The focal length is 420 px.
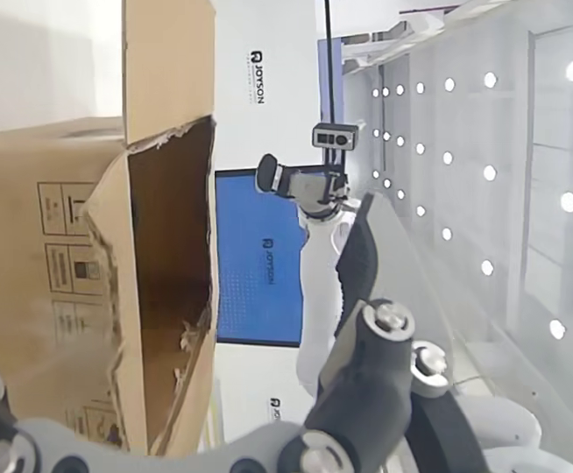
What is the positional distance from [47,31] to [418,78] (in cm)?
769.5

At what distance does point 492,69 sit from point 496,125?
0.731 metres

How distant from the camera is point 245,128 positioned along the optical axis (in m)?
3.166

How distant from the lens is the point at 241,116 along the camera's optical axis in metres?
3.136

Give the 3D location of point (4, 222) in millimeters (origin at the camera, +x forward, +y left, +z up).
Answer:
(222, 167, 5)

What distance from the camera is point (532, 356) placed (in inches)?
237.39

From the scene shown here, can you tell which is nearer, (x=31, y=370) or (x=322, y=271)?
(x=31, y=370)

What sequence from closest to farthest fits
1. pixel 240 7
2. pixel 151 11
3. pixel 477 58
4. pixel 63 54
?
pixel 151 11
pixel 63 54
pixel 240 7
pixel 477 58

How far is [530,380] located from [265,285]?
400.2 cm

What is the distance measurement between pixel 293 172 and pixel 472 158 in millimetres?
6675

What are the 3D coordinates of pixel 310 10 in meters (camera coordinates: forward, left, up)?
(2.922, -0.197, 1.579)

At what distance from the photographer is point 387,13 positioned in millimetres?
5338

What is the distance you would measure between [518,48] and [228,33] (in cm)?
419.9

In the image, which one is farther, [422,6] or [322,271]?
[422,6]

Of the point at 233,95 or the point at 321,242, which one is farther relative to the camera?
the point at 233,95

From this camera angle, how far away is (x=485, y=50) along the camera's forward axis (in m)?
6.130

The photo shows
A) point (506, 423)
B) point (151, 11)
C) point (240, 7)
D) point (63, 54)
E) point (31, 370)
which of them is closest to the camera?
point (151, 11)

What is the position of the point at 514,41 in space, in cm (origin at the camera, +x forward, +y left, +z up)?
(564.4, -275.9, 237.3)

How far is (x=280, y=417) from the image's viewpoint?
366.8 cm

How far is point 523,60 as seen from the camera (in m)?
5.576

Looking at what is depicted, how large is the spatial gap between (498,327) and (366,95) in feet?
12.664

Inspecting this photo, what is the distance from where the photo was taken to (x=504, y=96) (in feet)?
19.587

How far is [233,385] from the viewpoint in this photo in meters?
3.685
